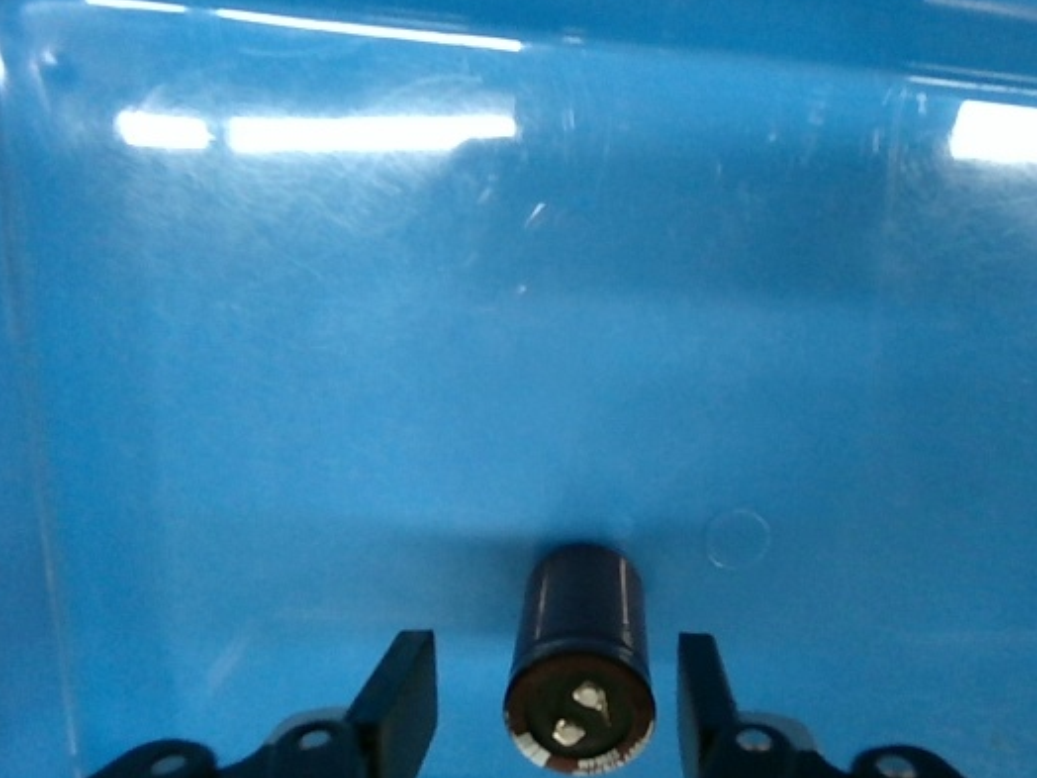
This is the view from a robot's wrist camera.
From this photo, how wide is the capacitor? Answer: 2.8 cm
What depth would a depth sensor at the camera report for the capacitor? Answer: 14.9 cm
Can you estimate how long the capacitor is? Answer: 5.3 cm
